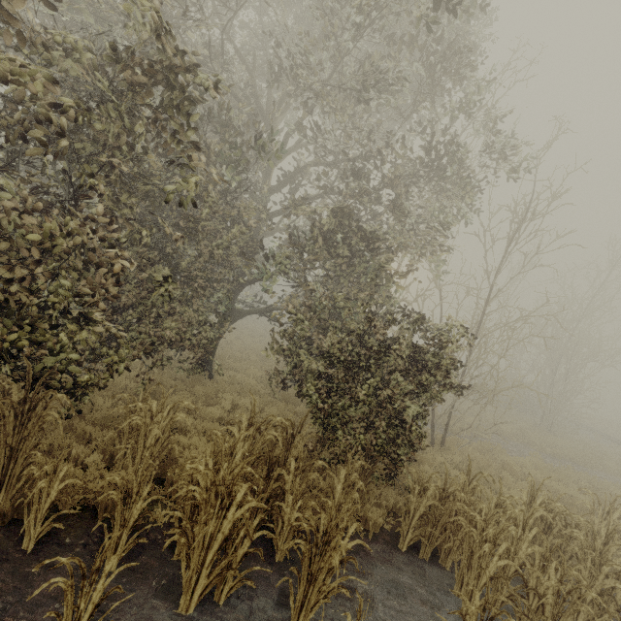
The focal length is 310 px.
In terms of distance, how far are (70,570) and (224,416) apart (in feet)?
19.9

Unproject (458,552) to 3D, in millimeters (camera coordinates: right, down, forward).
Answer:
(2643, 4325, 5547)

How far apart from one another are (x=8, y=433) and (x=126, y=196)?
3856 mm

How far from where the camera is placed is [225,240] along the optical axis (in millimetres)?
7383

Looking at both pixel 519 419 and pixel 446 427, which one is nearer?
pixel 446 427

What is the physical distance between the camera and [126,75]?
12.6 ft

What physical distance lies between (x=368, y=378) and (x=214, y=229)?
5.52 m

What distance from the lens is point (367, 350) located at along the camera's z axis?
21.2ft

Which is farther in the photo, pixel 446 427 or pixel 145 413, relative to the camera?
pixel 446 427

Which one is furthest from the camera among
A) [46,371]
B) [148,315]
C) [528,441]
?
[528,441]

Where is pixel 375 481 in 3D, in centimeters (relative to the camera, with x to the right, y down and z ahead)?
(142, 376, 681)

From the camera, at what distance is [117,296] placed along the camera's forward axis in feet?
14.8

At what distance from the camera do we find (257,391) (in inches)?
437

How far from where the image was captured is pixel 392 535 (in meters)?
6.11

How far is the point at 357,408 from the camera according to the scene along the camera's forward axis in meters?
6.20

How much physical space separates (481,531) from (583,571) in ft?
6.00

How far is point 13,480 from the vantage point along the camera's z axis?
4.00m

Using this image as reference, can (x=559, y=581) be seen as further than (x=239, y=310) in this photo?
No

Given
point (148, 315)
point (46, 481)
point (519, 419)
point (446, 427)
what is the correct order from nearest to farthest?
point (46, 481) → point (148, 315) → point (446, 427) → point (519, 419)

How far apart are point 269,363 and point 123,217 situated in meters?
11.2

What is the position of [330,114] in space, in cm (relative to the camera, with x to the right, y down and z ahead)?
(52, -507, 805)

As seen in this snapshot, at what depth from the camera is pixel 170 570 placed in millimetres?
4051
